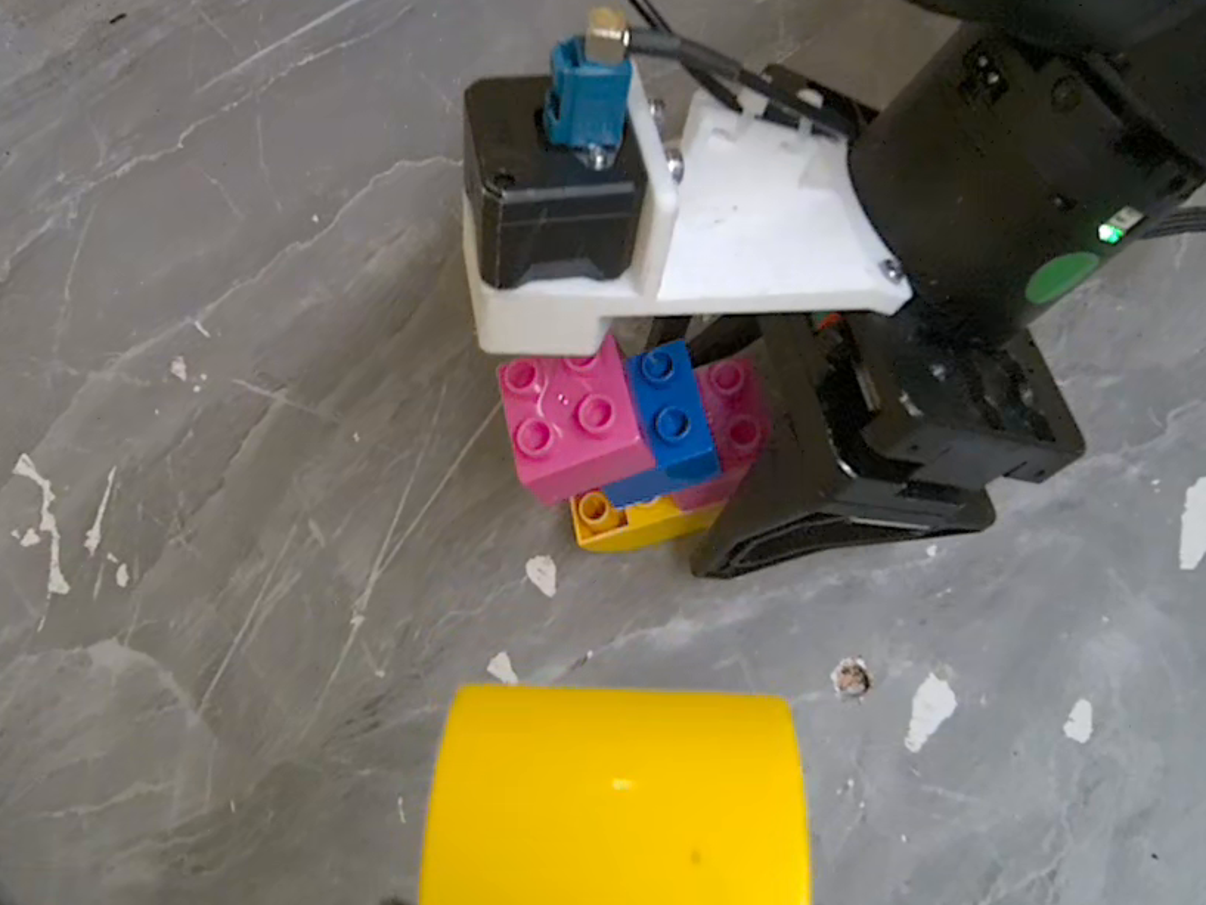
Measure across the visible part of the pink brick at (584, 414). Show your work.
Physical span ≈ 3.1 cm
Edges: (509, 438), (632, 400)
Apparent span = √((632 - 509)² + (438 - 400)²) = 129 px
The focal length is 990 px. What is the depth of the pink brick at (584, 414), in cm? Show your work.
Distance = focal length · physical span / apparent span = 990 · 3.1 / 129 = 23.8 cm
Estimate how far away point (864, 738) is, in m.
0.273
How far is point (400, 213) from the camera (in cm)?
38.1
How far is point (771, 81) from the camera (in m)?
0.223
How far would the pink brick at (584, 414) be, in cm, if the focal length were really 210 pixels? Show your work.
Distance = focal length · physical span / apparent span = 210 · 3.1 / 129 = 5.0 cm
